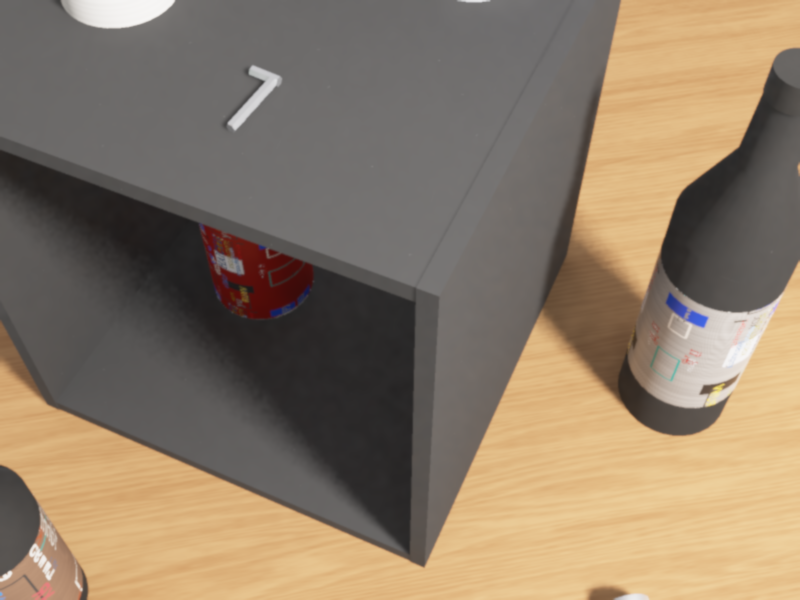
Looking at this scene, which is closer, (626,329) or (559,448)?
(559,448)

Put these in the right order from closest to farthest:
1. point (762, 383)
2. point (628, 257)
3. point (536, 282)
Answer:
point (536, 282) → point (762, 383) → point (628, 257)

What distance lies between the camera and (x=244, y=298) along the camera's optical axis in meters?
0.74

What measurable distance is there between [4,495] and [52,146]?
190mm

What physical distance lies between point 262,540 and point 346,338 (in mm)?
159

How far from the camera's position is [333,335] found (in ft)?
2.49

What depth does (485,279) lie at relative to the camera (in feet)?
1.68

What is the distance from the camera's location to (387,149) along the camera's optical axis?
47.4 cm

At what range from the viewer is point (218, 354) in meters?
0.75

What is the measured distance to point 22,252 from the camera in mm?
631

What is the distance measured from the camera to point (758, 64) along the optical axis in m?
0.94

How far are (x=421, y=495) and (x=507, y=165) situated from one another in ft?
0.69

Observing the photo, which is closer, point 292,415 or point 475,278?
point 475,278

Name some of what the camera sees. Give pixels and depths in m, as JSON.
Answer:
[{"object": "hex key", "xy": [256, 98], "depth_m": 0.486}]

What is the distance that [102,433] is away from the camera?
725 mm

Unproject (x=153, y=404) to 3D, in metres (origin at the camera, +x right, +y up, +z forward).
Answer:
(-0.171, -0.073, 0.727)

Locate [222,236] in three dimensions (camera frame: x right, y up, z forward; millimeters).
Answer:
(-117, 42, 689)

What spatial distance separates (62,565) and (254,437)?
0.507ft
